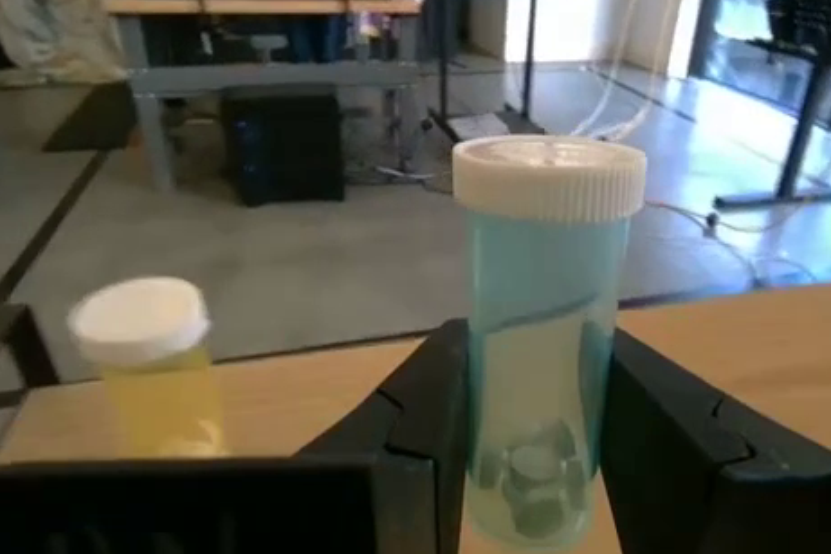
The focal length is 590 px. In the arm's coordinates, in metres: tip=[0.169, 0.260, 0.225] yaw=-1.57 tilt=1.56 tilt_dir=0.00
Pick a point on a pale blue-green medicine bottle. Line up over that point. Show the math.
Pale blue-green medicine bottle: at (539, 323)
Spot straight below the gripper: (531, 358)
Offset right in the picture ≈ -0.002 m
Offset up in the picture ≈ -0.020 m, after correcting for the viewing angle (in raw pixels, the point is above the landing spot)
Picture right, in the arm's axes = (cos(yaw), sin(yaw)) = (cos(-1.57), sin(-1.57)) = (0.001, -1.000)
Picture up, in the arm's axes = (-sin(yaw), cos(yaw)) = (1.000, 0.001)
Move = offset right · picture right + offset up · picture up = -0.002 · (0.001, -1.000) + (-0.020) · (1.000, 0.001) = (-0.020, 0.002) m
Target = tip + move = (0.169, 0.260) + (-0.020, 0.002) = (0.149, 0.262) m
Length of the move = √((-0.020)² + 0.002²) = 0.02010 m
Lined up before the move (within 0.02 m)? 0.02010 ≥ 0.02, so no
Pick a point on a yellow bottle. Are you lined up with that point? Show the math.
Yellow bottle: at (148, 360)
Spot straight below the gripper: (531, 358)
Offset right in the picture ≈ -0.083 m
Offset up in the picture ≈ 0.018 m
Picture right, in the arm's axes = (cos(yaw), sin(yaw)) = (cos(-1.57), sin(-1.57)) = (0.001, -1.000)
Picture up, in the arm's axes = (-sin(yaw), cos(yaw)) = (1.000, 0.001)
Move = offset right · picture right + offset up · picture up = -0.083 · (0.001, -1.000) + 0.018 · (1.000, 0.001) = (0.018, 0.083) m
Target = tip + move = (0.169, 0.260) + (0.018, 0.083) = (0.187, 0.343) m
Length of the move = √(0.018² + 0.083²) = 0.085 m
Lined up (within 0.02 m)? 0.085 ≥ 0.02, so no
